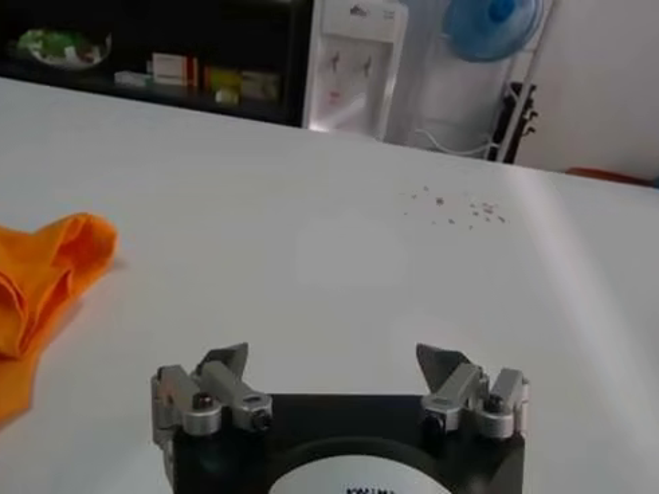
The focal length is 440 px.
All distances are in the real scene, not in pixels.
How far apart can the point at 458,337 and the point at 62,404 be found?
0.874 feet

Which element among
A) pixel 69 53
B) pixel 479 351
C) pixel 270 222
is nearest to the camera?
pixel 479 351

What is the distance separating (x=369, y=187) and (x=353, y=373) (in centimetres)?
27.2

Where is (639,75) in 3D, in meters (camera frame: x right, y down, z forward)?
(1.189, -0.656, 1.725)

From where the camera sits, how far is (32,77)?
5.446ft

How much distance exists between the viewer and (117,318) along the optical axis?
0.302 meters

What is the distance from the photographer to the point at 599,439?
27.7 cm

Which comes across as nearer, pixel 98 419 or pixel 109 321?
pixel 98 419

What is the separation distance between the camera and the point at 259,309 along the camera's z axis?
32.9cm

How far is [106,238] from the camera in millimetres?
326

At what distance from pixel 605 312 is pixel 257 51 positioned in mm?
1734

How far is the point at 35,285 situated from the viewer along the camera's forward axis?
0.942 ft

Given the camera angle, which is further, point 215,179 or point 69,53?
point 69,53

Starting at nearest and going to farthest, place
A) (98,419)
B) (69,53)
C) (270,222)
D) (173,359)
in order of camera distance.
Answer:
(98,419) → (173,359) → (270,222) → (69,53)

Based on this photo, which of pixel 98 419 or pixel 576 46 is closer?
pixel 98 419

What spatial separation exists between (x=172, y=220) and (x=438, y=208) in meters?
0.282

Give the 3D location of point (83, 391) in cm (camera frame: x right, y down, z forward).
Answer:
(-14.6, 8.6, 25.3)

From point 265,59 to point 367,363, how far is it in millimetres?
1752

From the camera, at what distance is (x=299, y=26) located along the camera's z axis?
4.753 feet

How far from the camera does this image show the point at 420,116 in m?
1.868

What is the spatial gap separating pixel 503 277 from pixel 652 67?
5.973 feet

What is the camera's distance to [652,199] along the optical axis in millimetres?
593

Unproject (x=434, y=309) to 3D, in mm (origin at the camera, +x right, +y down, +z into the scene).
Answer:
(84, 50, 356)
